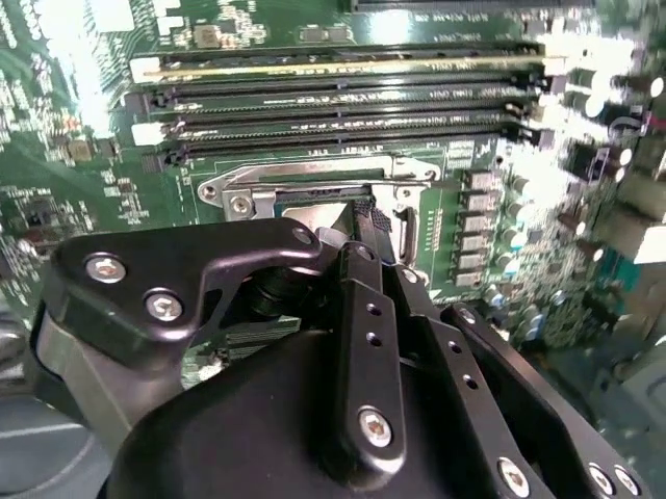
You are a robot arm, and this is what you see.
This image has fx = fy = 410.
Between point (603, 350) and point (277, 85), the more distant from the lens is point (603, 350).
Behind point (528, 394), at a greater camera distance, sits point (288, 325), by 11.2 cm.
The distance between the lens and point (290, 452) is 6.2 cm.
